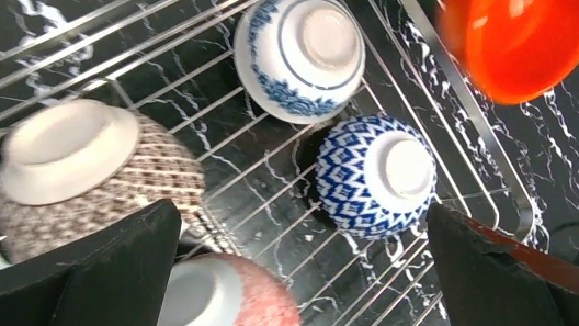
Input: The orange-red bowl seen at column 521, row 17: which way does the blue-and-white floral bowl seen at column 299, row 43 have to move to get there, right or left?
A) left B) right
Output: B
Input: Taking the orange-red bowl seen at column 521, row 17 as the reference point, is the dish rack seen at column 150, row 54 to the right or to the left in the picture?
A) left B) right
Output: A
